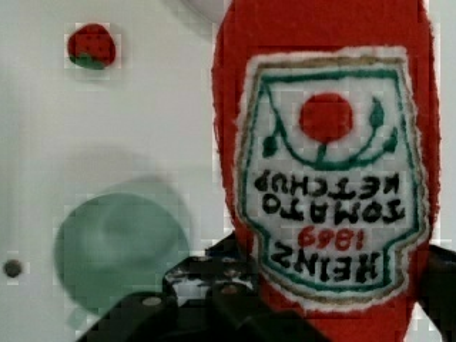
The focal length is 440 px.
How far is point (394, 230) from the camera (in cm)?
13.6
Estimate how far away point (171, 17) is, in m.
0.434
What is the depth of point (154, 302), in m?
0.102
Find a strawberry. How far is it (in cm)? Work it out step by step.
Position in the image: (91, 47)
Edges: (67, 47), (114, 47)
Size in the image = 114 - 67 = 47 px
Physical size ≈ 4.6 cm
Distance = focal length * physical size / size in the image = 440 * 4.6 / 47 = 43.1 cm
